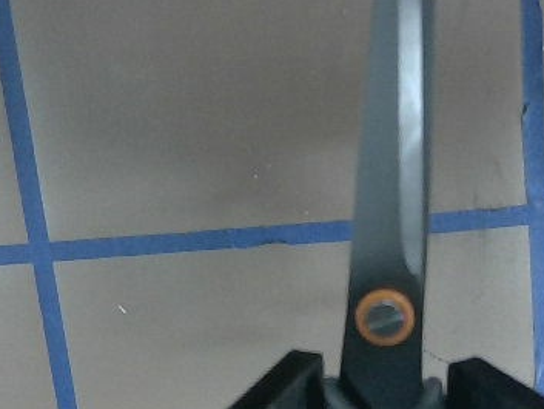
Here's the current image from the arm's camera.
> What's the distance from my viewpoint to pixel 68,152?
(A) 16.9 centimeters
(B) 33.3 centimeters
B
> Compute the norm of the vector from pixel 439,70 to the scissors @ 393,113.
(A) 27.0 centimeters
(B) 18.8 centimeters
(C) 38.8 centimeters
B
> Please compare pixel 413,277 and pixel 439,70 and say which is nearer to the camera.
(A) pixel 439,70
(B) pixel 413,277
B
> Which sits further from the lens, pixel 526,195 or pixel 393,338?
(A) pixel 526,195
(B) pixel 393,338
A
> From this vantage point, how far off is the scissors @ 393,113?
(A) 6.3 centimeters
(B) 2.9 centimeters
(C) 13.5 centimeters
C
